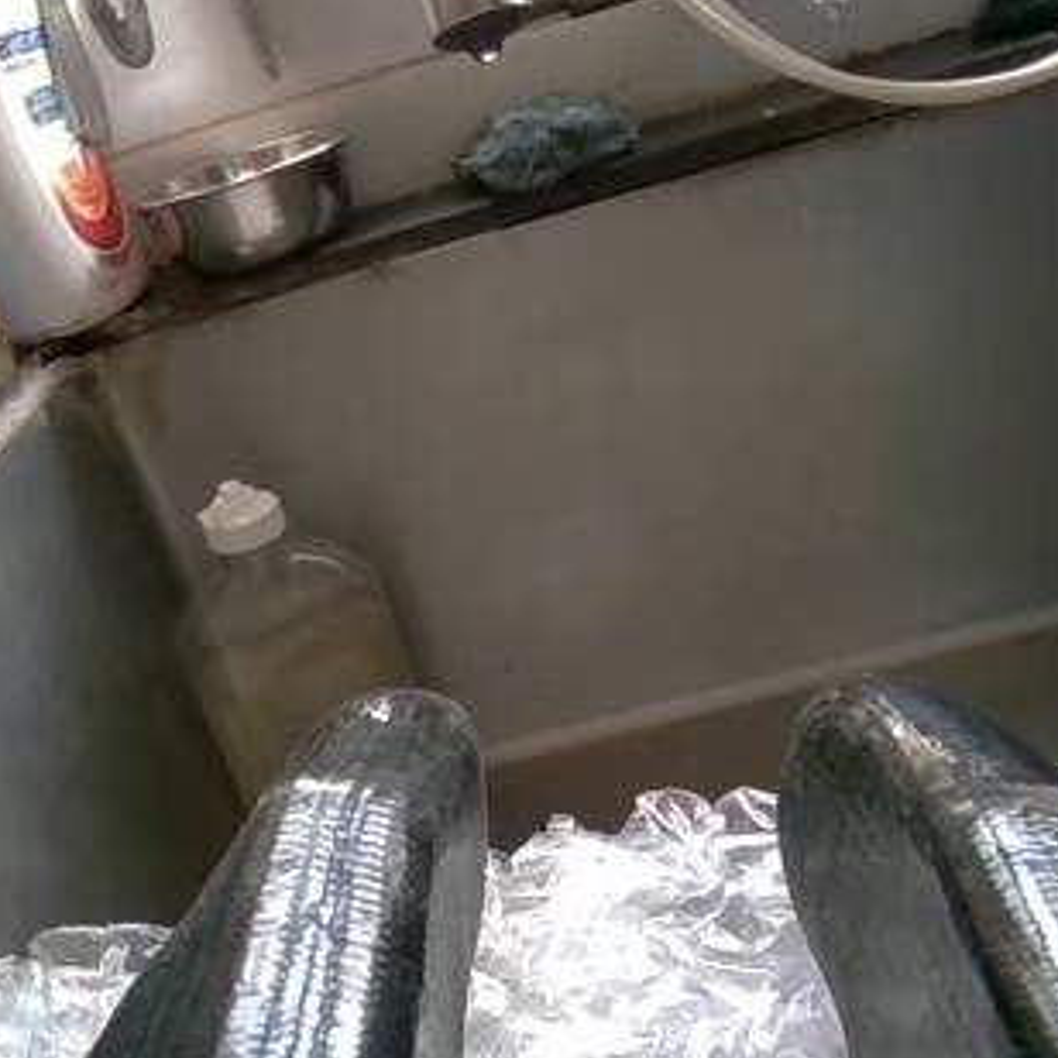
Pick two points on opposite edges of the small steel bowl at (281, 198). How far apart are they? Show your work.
Actual size ≈ 6.6 cm
Opposite edges: (179, 232), (345, 177)
Size in pixels = √((345 - 179)² + (232 - 177)²) = 175 px
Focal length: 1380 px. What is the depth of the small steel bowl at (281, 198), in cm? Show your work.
Distance = focal length × actual size / size in pixels = 1380 × 6.6 / 175 = 52.0 cm
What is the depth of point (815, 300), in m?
0.514
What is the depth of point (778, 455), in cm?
54.1
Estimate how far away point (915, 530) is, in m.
0.556
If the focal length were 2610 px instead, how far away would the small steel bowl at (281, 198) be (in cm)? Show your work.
Distance = focal length × actual size / size in pixels = 2610 × 6.6 / 175 = 98.4 cm
